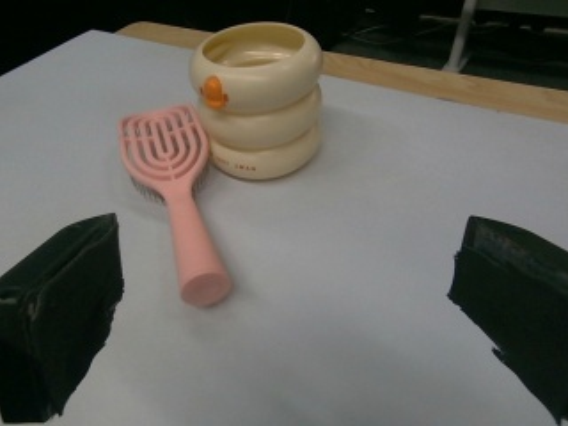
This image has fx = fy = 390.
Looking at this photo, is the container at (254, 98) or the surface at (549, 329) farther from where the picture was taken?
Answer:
the container at (254, 98)
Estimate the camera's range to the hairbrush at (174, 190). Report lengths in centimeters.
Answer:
29.0 centimeters
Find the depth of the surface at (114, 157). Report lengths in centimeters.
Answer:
36.2 centimeters
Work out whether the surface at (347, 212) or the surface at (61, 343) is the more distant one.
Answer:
the surface at (347, 212)
